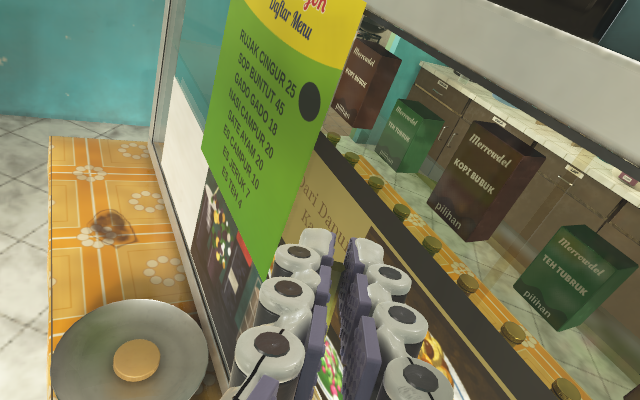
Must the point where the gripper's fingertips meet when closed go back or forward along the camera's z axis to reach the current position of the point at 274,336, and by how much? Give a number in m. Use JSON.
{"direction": "back", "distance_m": 0.057}

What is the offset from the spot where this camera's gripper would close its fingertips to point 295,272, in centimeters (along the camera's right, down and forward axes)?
(-1.3, -0.7, -2.1)

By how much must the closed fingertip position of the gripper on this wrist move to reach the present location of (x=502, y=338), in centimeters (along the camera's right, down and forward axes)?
(8.9, 4.3, 6.7)

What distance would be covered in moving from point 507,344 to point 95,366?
54.2cm

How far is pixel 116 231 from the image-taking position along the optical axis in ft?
2.490

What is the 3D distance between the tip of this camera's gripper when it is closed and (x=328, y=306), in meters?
0.019

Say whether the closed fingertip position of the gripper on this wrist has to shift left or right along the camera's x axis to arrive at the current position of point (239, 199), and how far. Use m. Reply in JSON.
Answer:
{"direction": "left", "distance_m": 0.106}

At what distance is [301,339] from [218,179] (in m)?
0.498

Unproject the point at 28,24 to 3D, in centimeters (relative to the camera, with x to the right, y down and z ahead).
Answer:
(-145.3, -87.5, 204.6)

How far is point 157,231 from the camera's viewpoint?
31.30 inches

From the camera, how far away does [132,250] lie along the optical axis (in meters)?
0.736

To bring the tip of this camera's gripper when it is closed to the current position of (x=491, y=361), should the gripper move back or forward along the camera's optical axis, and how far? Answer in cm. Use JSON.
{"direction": "forward", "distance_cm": 7.2}

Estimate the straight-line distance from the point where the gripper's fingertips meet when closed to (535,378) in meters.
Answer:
0.126

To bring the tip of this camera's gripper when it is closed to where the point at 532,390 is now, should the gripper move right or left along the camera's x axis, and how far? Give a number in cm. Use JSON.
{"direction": "right", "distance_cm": 9.8}

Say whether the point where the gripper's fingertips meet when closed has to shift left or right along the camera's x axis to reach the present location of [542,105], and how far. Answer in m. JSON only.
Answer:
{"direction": "right", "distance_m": 0.099}

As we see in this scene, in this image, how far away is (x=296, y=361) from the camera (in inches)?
3.34

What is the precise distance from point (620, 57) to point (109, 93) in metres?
2.686

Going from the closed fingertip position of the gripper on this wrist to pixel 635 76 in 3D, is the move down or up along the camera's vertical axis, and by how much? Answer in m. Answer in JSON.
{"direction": "up", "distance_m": 0.078}

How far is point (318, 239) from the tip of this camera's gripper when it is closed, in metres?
0.016

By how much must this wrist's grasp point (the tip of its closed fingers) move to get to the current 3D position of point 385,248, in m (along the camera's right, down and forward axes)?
(0.040, 0.005, 0.142)
